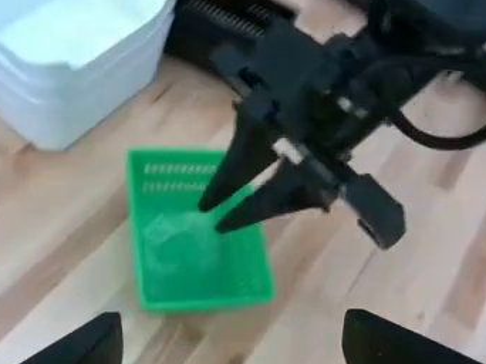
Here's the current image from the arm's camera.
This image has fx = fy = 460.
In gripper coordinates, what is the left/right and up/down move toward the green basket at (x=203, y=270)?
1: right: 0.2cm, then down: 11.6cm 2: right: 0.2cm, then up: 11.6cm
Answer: 1
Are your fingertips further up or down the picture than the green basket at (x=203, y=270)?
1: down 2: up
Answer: 1
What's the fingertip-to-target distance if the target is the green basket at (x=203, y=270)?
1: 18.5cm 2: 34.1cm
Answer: 2
